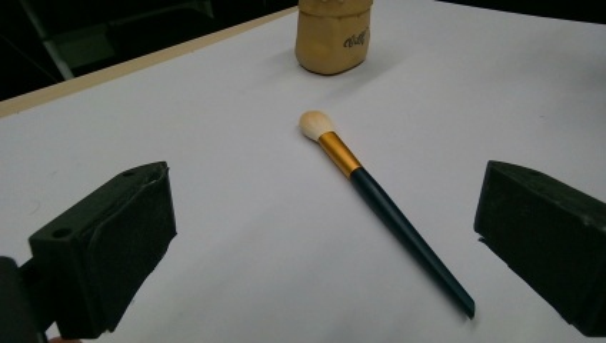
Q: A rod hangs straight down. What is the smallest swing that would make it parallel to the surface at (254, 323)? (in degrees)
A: 90
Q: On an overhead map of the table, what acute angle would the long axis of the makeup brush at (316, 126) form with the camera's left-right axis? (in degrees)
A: 63
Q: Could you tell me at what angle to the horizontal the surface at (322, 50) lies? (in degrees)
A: 82
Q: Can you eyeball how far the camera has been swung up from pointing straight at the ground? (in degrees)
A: 48
